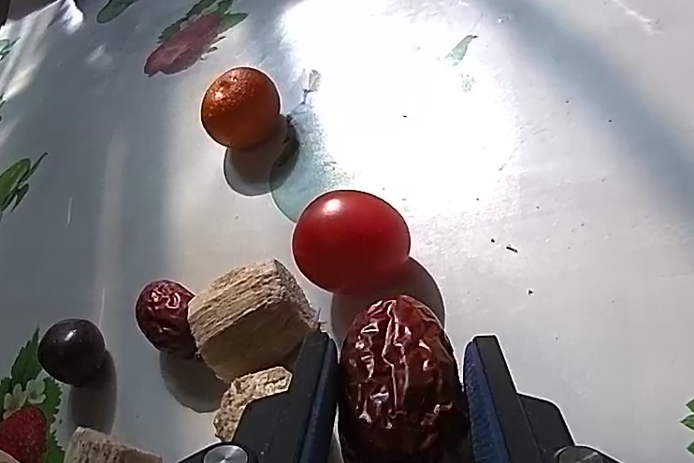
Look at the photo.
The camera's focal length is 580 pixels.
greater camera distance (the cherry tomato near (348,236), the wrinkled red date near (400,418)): the cherry tomato
